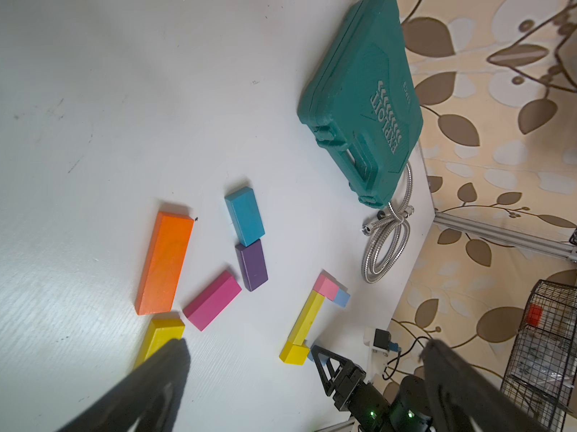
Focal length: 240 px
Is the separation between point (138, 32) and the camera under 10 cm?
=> no
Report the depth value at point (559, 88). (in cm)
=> 35.8 cm
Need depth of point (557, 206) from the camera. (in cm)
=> 54.4 cm
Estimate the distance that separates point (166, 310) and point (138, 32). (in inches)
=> 8.8 in
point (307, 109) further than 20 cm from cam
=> yes
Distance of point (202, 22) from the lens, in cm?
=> 21.5 cm
